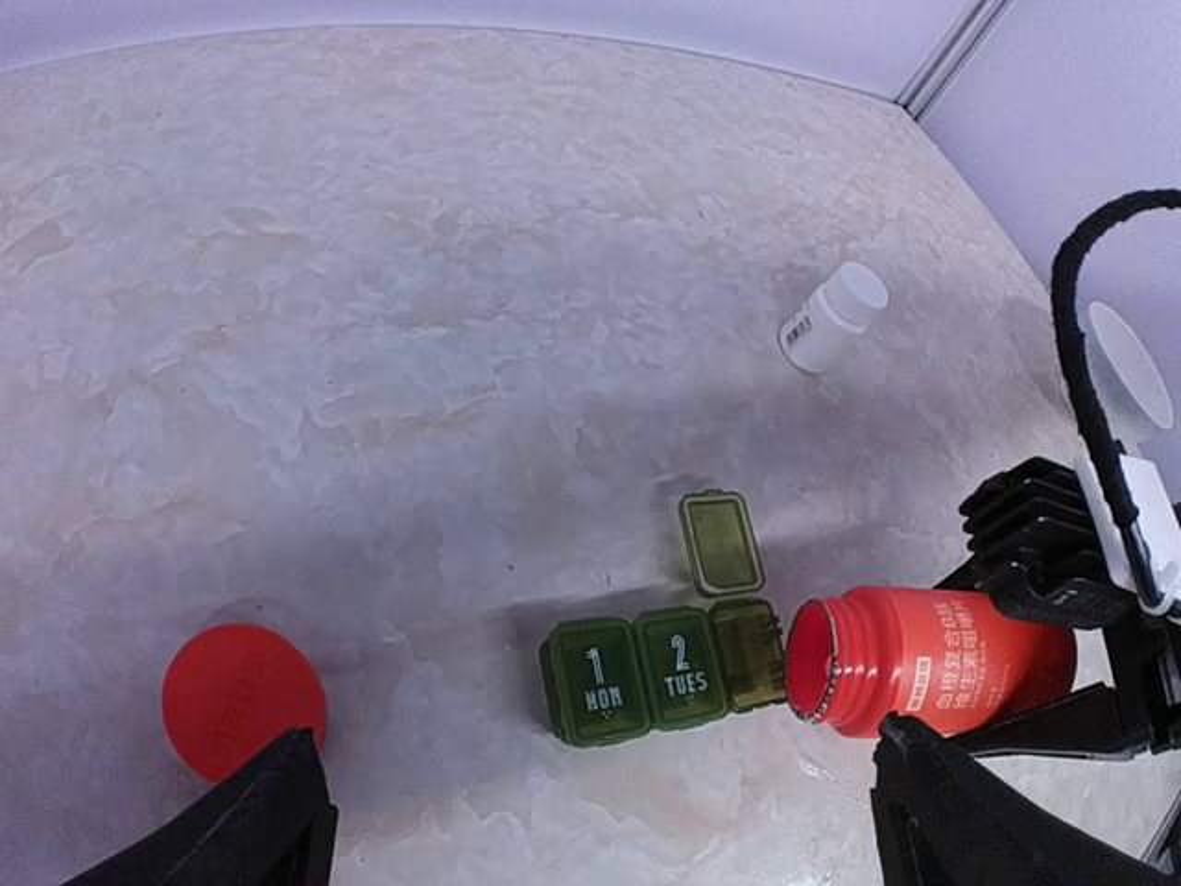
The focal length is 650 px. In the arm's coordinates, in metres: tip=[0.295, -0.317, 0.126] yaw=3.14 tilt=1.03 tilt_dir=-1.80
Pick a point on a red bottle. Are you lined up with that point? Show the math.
Red bottle: pixel (932, 656)
Going straight down, the gripper lands at: (475, 779)
Offset right in the image: about 0.123 m
Offset up in the image: about 0.026 m
Image right, in the arm's axes = (cos(yaw), sin(yaw)) = (cos(3.14), sin(3.14)) = (-1.000, 0.002)
Image up, in the arm's axes = (-sin(yaw), cos(yaw)) = (-0.002, -1.000)
Move = offset right * image right + offset up * image up = 0.123 * (-1.000, 0.002) + 0.026 * (-0.002, -1.000) = (-0.123, -0.026) m
New position = tip + move = (0.295, -0.317) + (-0.123, -0.026) = (0.172, -0.343) m
Distance to move = sqrt((-0.123)^2 + (-0.026)^2) = 0.126 m
Lined up (within 0.02 m)? 0.126 >= 0.02, so no
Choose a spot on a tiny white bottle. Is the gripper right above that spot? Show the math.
Tiny white bottle: pixel (846, 303)
Going straight down, the gripper lands at: (475, 779)
Offset right in the image: about 0.153 m
Offset up in the image: about 0.199 m
Image right, in the arm's axes = (cos(yaw), sin(yaw)) = (cos(3.14), sin(3.14)) = (-1.000, 0.002)
Image up, in the arm's axes = (-sin(yaw), cos(yaw)) = (-0.002, -1.000)
Move = offset right * image right + offset up * image up = 0.153 * (-1.000, 0.002) + 0.199 * (-0.002, -1.000) = (-0.153, -0.199) m
New position = tip + move = (0.295, -0.317) + (-0.153, -0.199) = (0.142, -0.516) m
Distance to move = sqrt((-0.153)^2 + (-0.199)^2) = 0.251 m
Lined up (within 0.02 m)? 0.251 >= 0.02, so no
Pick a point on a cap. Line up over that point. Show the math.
Cap: pixel (240, 687)
Going straight down, the gripper lands at: (475, 779)
Offset right in the image: about -0.075 m
Offset up in the image: about 0.020 m
Image right, in the arm's axes = (cos(yaw), sin(yaw)) = (cos(3.14), sin(3.14)) = (-1.000, 0.002)
Image up, in the arm's axes = (-sin(yaw), cos(yaw)) = (-0.002, -1.000)
Move = offset right * image right + offset up * image up = -0.075 * (-1.000, 0.002) + 0.020 * (-0.002, -1.000) = (0.075, -0.020) m
New position = tip + move = (0.295, -0.317) + (0.075, -0.020) = (0.370, -0.337) m
Distance to move = sqrt(0.075^2 + (-0.020)^2) = 0.078 m
Already lined up (within 0.02 m)? 0.078 >= 0.02, so no
